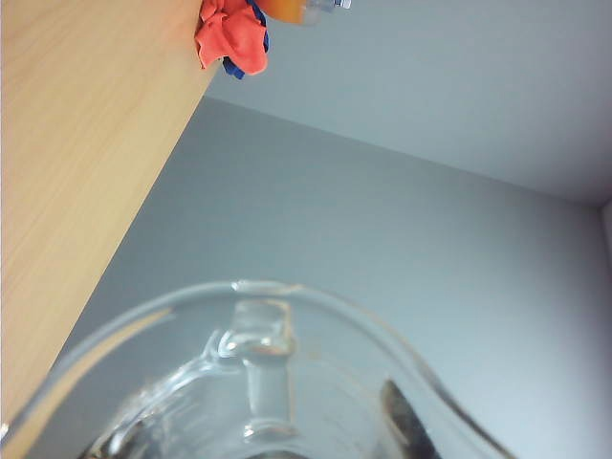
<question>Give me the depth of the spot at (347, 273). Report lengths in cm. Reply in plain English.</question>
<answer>Close to 196 centimetres.</answer>
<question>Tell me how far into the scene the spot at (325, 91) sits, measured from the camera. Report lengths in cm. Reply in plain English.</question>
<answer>It's roughly 225 centimetres from the lens.</answer>
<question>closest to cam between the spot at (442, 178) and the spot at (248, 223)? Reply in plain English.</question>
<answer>It's the spot at (248, 223).</answer>
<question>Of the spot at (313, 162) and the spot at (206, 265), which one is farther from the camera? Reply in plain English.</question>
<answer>The spot at (313, 162) lies farther out.</answer>
